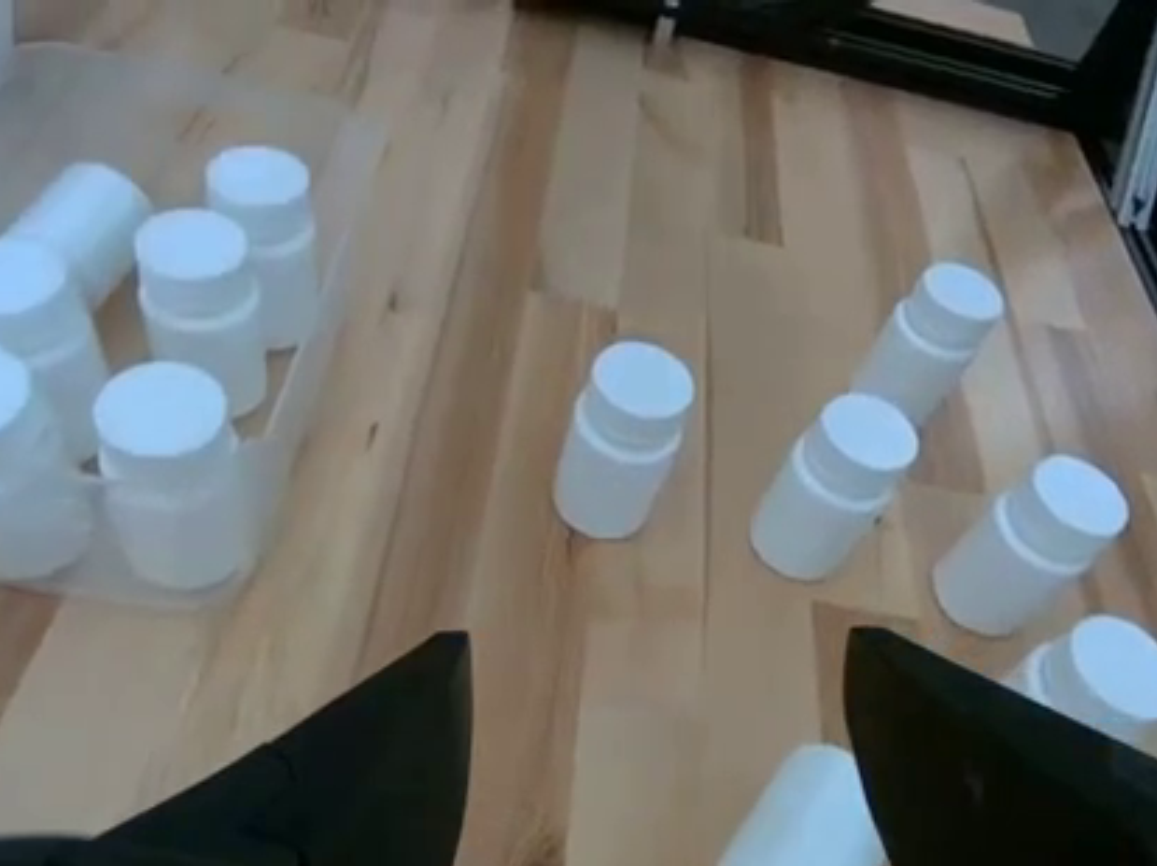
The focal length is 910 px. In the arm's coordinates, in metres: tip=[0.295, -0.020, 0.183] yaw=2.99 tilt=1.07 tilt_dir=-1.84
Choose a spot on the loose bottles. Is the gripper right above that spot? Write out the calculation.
Loose bottles: pixel (799, 864)
Where the gripper would land: below the picture
Error right in the picture ≈ 0.081 m
Error up in the picture ≈ 0.034 m
Picture right, in the arm's axes = (cos(yaw), sin(yaw)) = (cos(2.99), sin(2.99)) = (-0.989, 0.151)
Picture up, in the arm's axes = (-sin(yaw), cos(yaw)) = (-0.151, -0.989)
Move = error right × picture right + error up × picture up = 0.081 × (-0.989, 0.151) + 0.034 × (-0.151, -0.989) = (-0.085, -0.021) m
Goal = tip + move = (0.295, -0.020) + (-0.085, -0.021) = (0.210, -0.041) m
Length of the move = √((-0.085)² + (-0.021)²) = 0.088 m
Lined up (within 0.02 m)? 0.088 ≥ 0.02, so no
